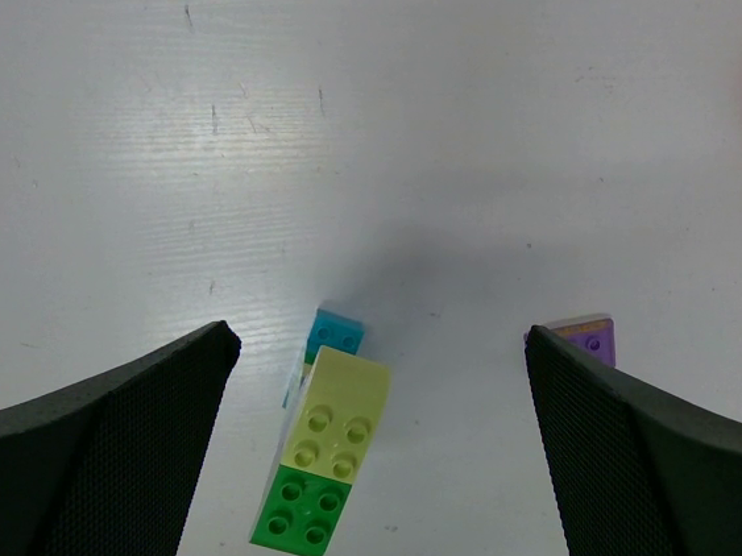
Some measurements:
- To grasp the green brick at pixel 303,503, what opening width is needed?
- About 3.1 cm.
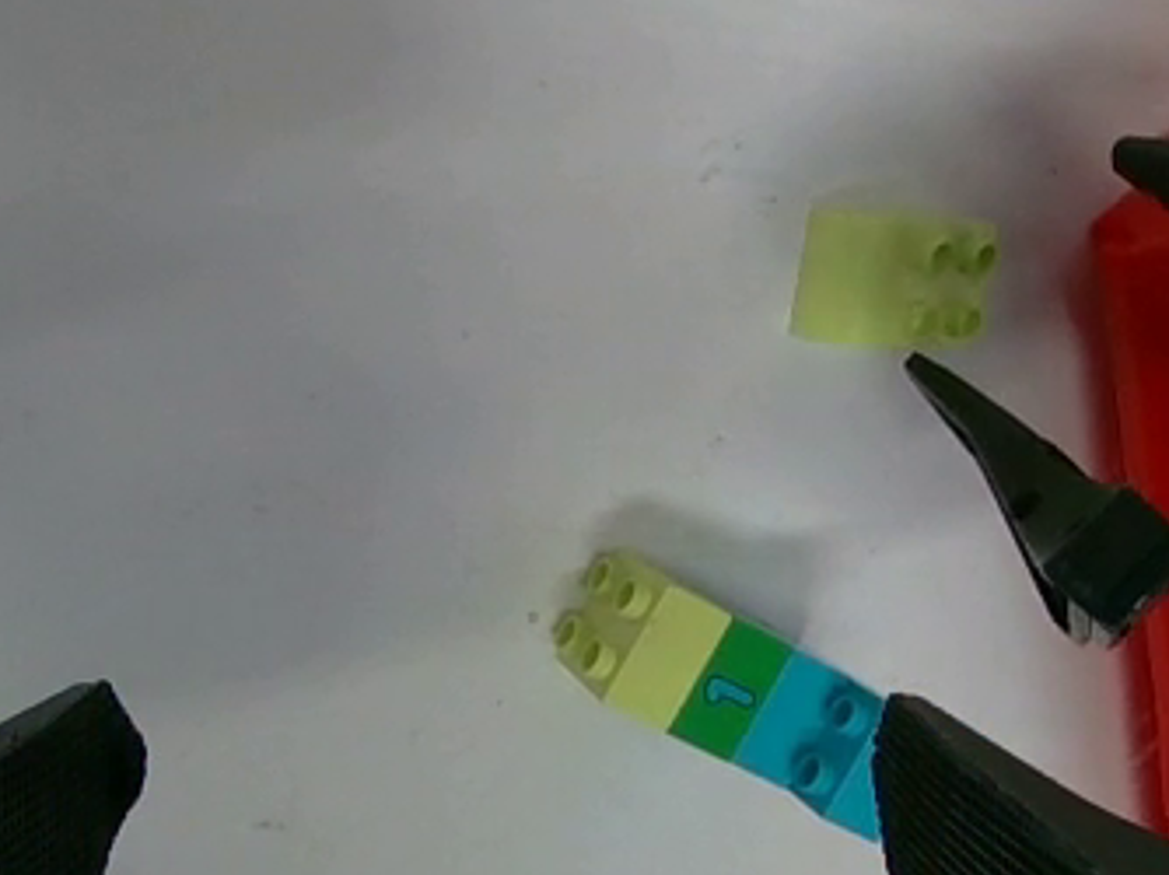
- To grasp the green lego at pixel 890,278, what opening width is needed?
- About 3.2 cm.
